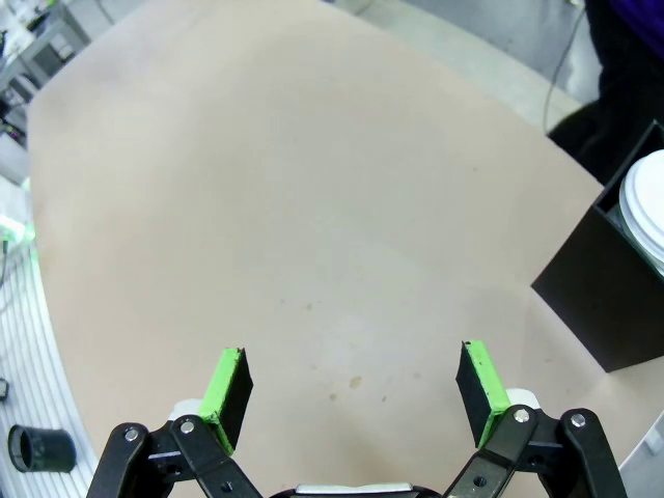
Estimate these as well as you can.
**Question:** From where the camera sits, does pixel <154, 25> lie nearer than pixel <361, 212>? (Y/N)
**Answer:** N

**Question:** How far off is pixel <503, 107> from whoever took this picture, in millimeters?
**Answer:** 378 millimeters

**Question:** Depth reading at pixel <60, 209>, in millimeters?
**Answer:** 474 millimeters

